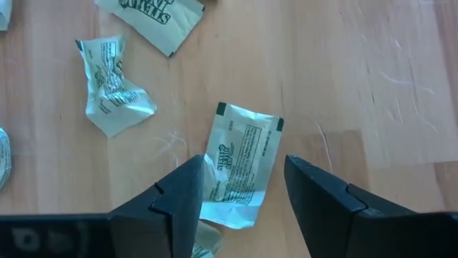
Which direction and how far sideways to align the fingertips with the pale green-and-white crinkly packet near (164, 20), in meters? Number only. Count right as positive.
-0.044

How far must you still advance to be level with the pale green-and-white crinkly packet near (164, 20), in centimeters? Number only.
4.1

